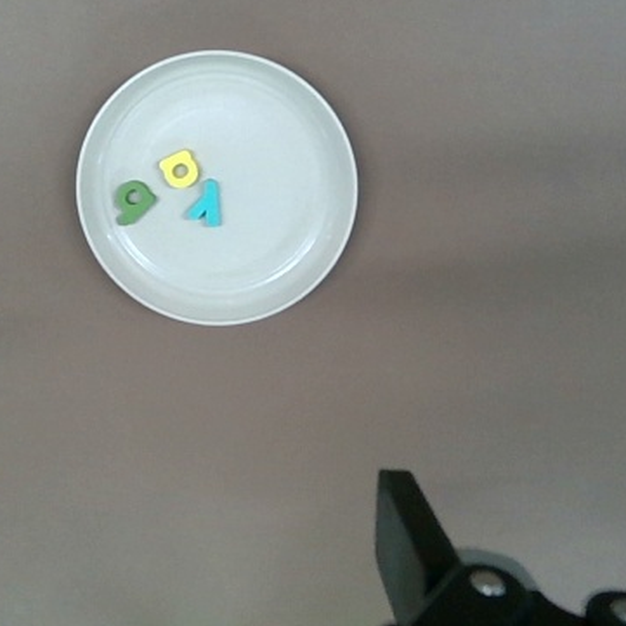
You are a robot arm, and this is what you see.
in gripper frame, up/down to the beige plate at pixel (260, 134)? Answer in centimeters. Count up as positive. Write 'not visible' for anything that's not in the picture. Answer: +9.8
